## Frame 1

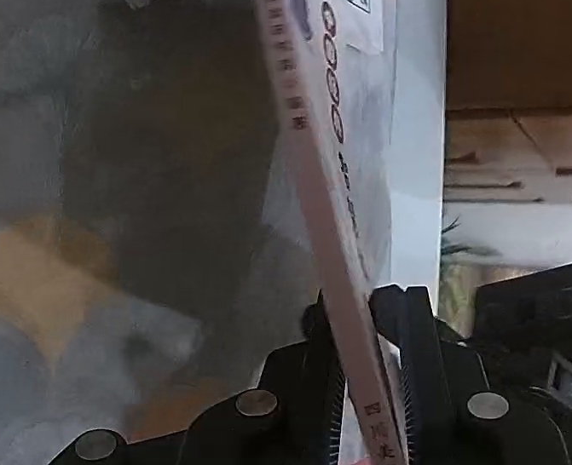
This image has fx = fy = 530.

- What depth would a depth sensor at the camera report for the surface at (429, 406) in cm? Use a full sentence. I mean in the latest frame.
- The z-distance from the camera to the surface at (429, 406) is 8.5 centimeters.
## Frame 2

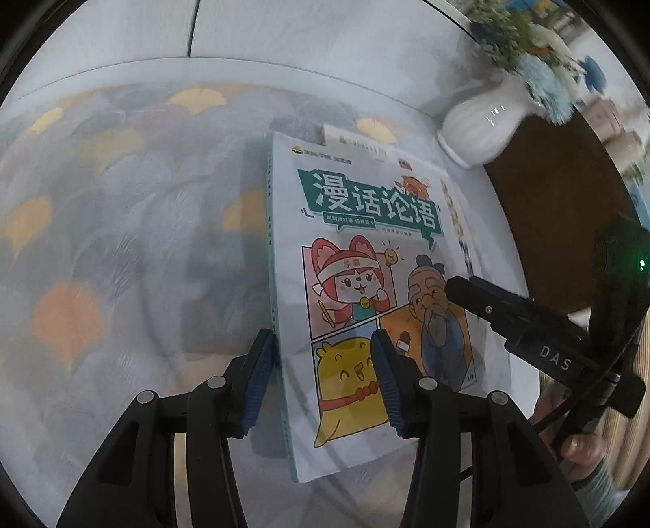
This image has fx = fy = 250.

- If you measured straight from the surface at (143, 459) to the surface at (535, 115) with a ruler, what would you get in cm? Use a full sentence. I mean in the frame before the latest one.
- Between the surface at (143, 459) and the surface at (535, 115), the distance is 47.0 centimeters.
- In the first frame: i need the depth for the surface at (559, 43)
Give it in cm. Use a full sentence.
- The surface at (559, 43) lies at roughly 41.6 centimeters from the camera.
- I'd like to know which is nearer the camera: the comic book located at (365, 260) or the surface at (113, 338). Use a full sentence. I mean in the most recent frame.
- In the comparison between the comic book located at (365, 260) and the surface at (113, 338), the closer to the camera is the surface at (113, 338).
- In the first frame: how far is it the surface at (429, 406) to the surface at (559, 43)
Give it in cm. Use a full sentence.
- In the real scene, the surface at (429, 406) and the surface at (559, 43) are separated by 45.1 centimeters, point to point.
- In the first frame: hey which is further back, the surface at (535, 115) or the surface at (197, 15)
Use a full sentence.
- Given the surface at (535, 115) and the surface at (197, 15), the farther one from the lens is the surface at (535, 115).
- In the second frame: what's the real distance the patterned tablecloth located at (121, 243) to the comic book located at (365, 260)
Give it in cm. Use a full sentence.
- The Euclidean distance from the patterned tablecloth located at (121, 243) to the comic book located at (365, 260) measures 15.6 centimeters.
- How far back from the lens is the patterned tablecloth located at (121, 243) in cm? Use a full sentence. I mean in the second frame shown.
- The camera depth at the patterned tablecloth located at (121, 243) is 11.0 centimeters.
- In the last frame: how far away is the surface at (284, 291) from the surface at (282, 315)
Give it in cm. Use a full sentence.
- distance from the surface at (282, 315) to the surface at (284, 291) is roughly 1.3 centimeters
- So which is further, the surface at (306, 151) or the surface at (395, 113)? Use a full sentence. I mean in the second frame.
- Of the surface at (306, 151) and the surface at (395, 113), the one with the larger depth is the surface at (395, 113).
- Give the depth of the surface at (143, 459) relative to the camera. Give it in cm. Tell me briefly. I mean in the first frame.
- The depth of the surface at (143, 459) is 7.9 centimeters.
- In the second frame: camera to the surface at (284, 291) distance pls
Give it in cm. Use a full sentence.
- Measured from the camera, the surface at (284, 291) is 13.5 centimeters away.
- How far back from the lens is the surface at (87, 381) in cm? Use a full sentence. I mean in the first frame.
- The surface at (87, 381) lies at roughly 16.5 centimeters from the camera.
